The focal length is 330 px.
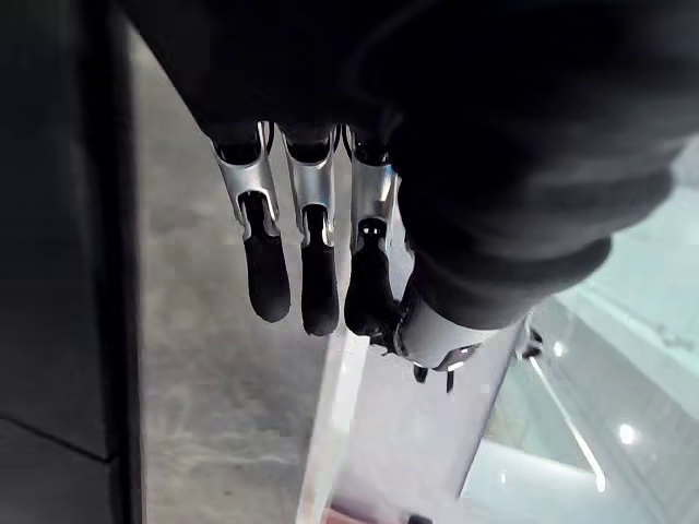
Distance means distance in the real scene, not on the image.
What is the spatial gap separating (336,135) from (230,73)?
0.164ft

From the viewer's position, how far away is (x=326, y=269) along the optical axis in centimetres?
12.5

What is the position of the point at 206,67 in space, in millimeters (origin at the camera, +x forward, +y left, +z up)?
(72, 34, 45)

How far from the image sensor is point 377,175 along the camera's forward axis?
109 mm

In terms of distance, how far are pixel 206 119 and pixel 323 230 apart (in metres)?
0.052

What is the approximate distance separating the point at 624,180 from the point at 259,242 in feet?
0.334

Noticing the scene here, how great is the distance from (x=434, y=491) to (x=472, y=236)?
0.980 metres

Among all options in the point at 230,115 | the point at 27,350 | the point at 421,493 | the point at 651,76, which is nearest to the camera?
the point at 651,76

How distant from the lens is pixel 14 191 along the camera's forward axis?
0.219 meters

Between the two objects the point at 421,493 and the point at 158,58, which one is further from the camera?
the point at 421,493

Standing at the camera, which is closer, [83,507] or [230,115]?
[230,115]

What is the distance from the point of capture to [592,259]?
2.65 inches

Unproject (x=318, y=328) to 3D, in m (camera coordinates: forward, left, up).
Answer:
(0.127, 0.016, -0.021)

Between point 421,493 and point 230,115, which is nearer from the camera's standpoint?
point 230,115

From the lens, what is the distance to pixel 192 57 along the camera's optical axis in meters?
0.070

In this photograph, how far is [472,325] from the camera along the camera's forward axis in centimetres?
8.2

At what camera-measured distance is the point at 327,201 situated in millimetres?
130

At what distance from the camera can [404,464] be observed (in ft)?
2.745

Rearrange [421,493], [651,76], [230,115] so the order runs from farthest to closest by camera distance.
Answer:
[421,493]
[230,115]
[651,76]

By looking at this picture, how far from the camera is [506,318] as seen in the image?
8.0 centimetres

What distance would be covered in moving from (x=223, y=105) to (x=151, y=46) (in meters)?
0.018

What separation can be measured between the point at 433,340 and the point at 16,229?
0.981 feet

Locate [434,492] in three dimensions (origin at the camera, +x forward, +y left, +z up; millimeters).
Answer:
(847, -189, -563)
